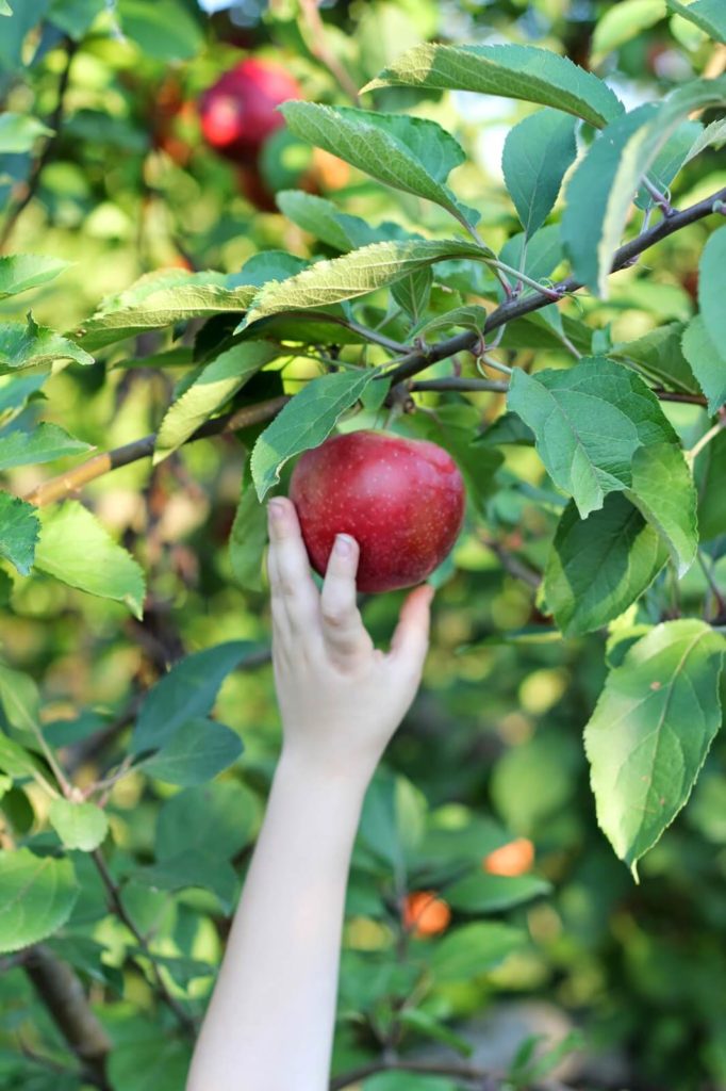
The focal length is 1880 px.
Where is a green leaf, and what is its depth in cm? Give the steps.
Location: (505, 78)
Edges: (394, 62), (619, 99)
Span in the image = √((619 − 394)² + (99 − 62)²) = 228 px
Physical span ≈ 9.5 cm
Distance = focal length × physical span / span in the image = 1880 × 9.5 / 228 = 78.3 cm
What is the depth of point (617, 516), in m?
0.926
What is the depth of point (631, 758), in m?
0.894
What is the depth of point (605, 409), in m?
0.833
